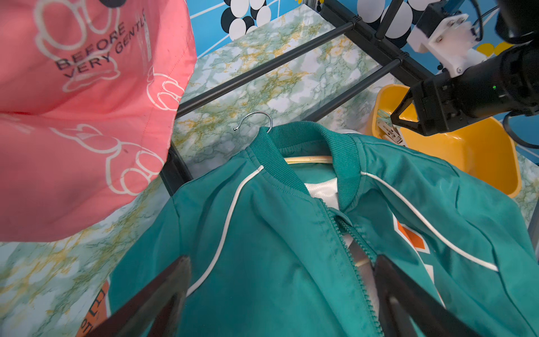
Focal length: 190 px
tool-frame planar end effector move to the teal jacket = 0.002 meters right, then 0.066 meters down
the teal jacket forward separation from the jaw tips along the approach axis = 0.030 meters
